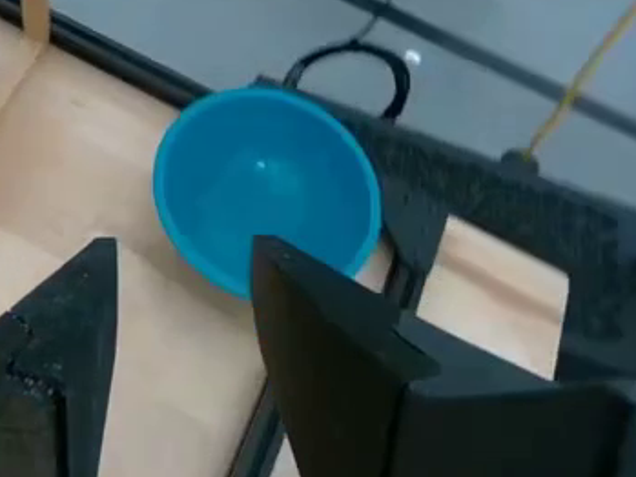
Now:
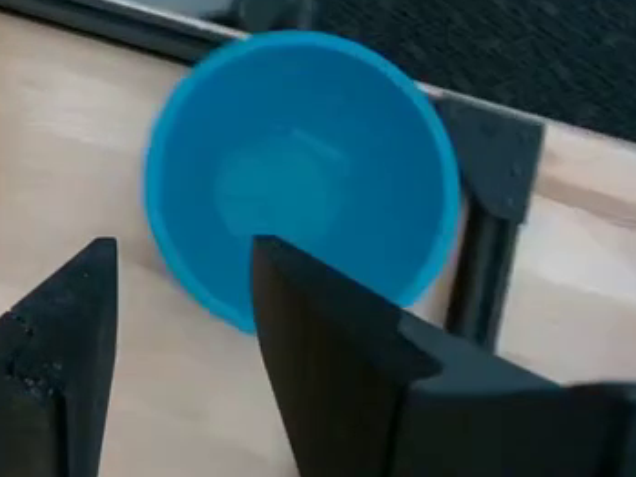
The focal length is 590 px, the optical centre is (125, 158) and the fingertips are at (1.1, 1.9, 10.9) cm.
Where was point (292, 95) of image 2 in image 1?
[264, 140]
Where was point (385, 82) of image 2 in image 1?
[334, 135]
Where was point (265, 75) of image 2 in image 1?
[247, 117]
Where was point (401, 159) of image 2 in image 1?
[341, 194]
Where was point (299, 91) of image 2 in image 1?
[270, 137]
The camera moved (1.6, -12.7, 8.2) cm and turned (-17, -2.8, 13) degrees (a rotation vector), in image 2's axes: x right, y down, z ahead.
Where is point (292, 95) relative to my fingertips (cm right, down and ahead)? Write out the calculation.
Same point in image 1: (264, 140)
Lens distortion: small
With the camera's turn undone = (264, 140) rotated by (17, 2.8, -13) degrees = (276, -80)
Disparity in y = -80 − 95 = -175 px
Pixels from centre = -80 − 158 = -238 px
Depth = (focal length × move down − pixels from centre × move ahead) ÷ disparity = (590 × (-12.7) − (-238) × 8.2) ÷ (-175) = (-7493 − (-1951.6)) ÷ (-175) = -5541.4 ÷ (-175) = 31.7 cm
Right of the camera = (x − centre x) × depth ÷ focal length = (292 − 125) × 31.7 ÷ 590 = 9.0 cm
Down from the camera = (y − centre y) × depth ÷ focal length = (95 − 158) × 31.7 ÷ 590 = -3.4 cm
From the fingertips = (right, down, depth) − fingertips = (9.0, -3.4, 31.7) − (1.1, 1.9, 10.9) = (7.9, -5.3, 20.8) cm
Between the fingers? no
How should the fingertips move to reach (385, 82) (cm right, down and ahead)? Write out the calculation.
Same point in image 1: (334, 135)
Lens distortion: small
With the camera's turn undone = (334, 135) rotated by (17, 2.8, -13) degrees = (351, -105)
Disparity in y = -105 − 82 = -187 px
Pixels from centre = -105 − 158 = -263 px
Depth = (focal length × move down − pixels from centre × move ahead) ÷ disparity = (590 × (-12.7) − (-263) × 8.2) ÷ (-187) = (-7493 − (-2156.6)) ÷ (-187) = -5336.4 ÷ (-187) = 28.5 cm
Right of the camera = (x − centre x) × depth ÷ focal length = (385 − 125) × 28.5 ÷ 590 = 12.6 cm
Down from the camera = (y − centre y) × depth ÷ focal length = (82 − 158) × 28.5 ÷ 590 = -3.7 cm
From the fingertips = (right, down, depth) − fingertips = (12.6, -3.7, 28.5) − (1.1, 1.9, 10.9) = (11.5, -5.6, 17.6) cm
Between the fingers? no
